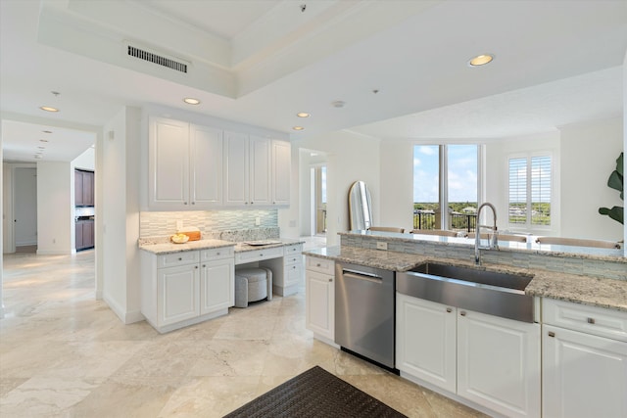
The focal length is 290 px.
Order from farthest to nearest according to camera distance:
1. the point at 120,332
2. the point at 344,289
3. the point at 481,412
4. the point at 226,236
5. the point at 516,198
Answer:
the point at 516,198 → the point at 226,236 → the point at 120,332 → the point at 344,289 → the point at 481,412

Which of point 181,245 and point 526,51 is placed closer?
point 526,51

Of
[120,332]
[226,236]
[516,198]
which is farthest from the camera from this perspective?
[516,198]

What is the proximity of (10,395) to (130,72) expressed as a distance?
2589 millimetres

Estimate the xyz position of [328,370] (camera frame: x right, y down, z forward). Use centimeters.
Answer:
(13, 135, 245)

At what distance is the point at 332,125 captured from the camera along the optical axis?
162 inches

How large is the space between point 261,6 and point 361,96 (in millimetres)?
1186

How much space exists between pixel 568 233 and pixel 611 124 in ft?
6.88

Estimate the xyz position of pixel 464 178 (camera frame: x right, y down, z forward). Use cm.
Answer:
(381, -76, 739)

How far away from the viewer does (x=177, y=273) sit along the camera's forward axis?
3166mm

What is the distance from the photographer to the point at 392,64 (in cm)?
223

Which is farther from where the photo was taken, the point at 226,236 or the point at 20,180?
the point at 20,180

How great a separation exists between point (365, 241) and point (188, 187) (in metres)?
2.17

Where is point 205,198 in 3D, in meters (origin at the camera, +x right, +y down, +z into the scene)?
(-1.34, -0.13, 3.65)

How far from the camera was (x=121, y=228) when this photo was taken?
3443 mm

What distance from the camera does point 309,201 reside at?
9.95 m

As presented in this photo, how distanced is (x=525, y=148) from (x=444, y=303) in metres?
6.65

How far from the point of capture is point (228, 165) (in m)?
3.88

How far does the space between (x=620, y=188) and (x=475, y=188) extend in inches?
104

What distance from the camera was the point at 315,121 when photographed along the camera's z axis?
390cm

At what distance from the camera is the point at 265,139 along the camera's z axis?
4305mm

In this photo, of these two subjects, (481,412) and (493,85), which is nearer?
(481,412)

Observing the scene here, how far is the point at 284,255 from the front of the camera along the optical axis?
4.31m
